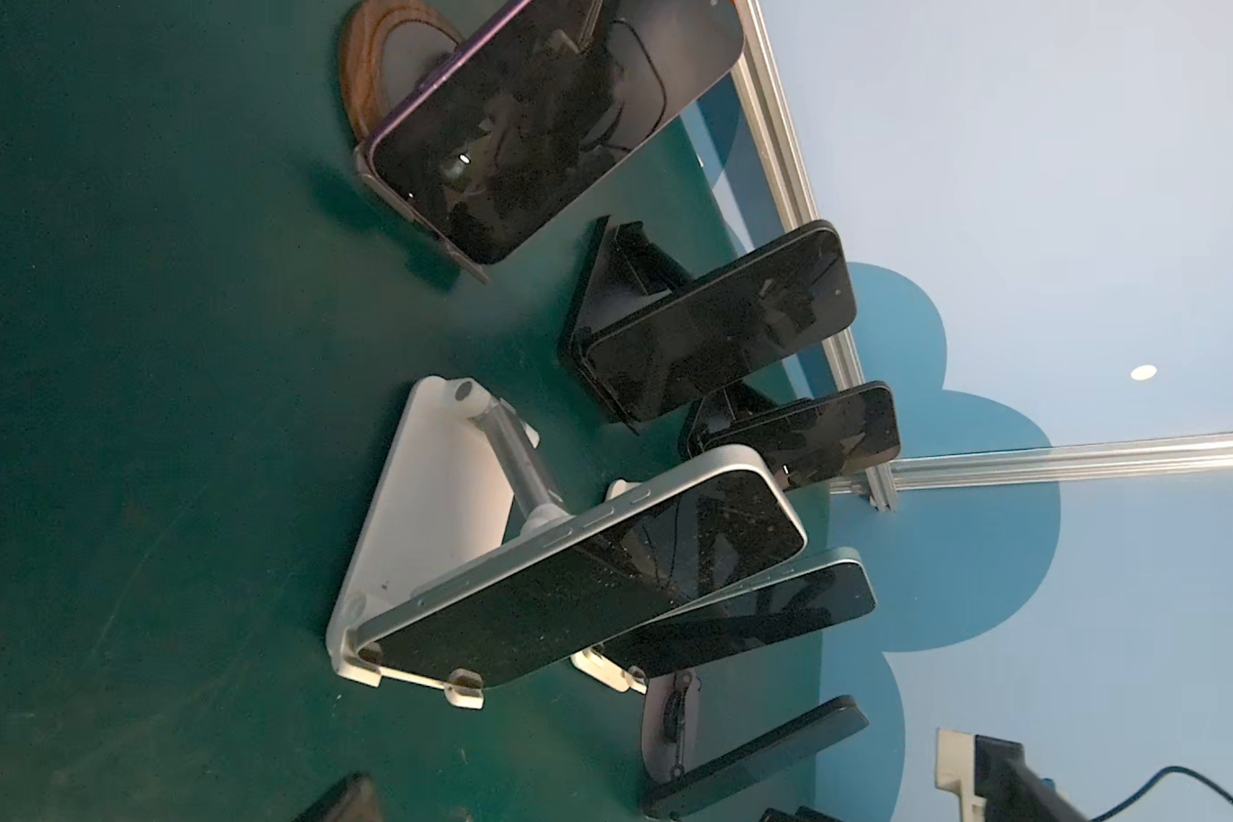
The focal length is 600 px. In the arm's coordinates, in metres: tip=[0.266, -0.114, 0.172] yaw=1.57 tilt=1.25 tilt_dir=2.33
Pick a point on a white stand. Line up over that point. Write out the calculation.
White stand: at (465, 466)
Going straight down, the gripper lands at: (150, 695)
Error right in the picture ≈ 0.092 m
Error up in the picture ≈ 0.072 m
Picture right, in the arm's axes = (cos(yaw), sin(yaw)) = (cos(1.57), sin(1.57)) = (0.001, 1.000)
Picture up, in the arm's axes = (-sin(yaw), cos(yaw)) = (-1.000, 0.001)
Move = error right × picture right + error up × picture up = 0.092 × (0.001, 1.000) + 0.072 × (-1.000, 0.001) = (-0.072, 0.092) m
Target = tip + move = (0.266, -0.114) + (-0.072, 0.092) = (0.194, -0.022) m
Length of the move = √((-0.072)² + 0.092²) = 0.117 m
Lined up already (within 0.02 m)? 0.117 ≥ 0.02, so no
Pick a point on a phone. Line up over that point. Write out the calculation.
Phone: at (614, 38)
Going straight down, the gripper lands at: (150, 695)
Error right in the picture ≈ 0.051 m
Error up in the picture ≈ 0.199 m
Picture right, in the arm's axes = (cos(yaw), sin(yaw)) = (cos(1.57), sin(1.57)) = (0.001, 1.000)
Picture up, in the arm's axes = (-sin(yaw), cos(yaw)) = (-1.000, 0.001)
Move = error right × picture right + error up × picture up = 0.051 × (0.001, 1.000) + 0.199 × (-1.000, 0.001) = (-0.199, 0.051) m
Target = tip + move = (0.266, -0.114) + (-0.199, 0.051) = (0.067, -0.063) m
Length of the move = √((-0.199)² + 0.051²) = 0.205 m
Lined up already (within 0.02 m)? 0.205 ≥ 0.02, so no
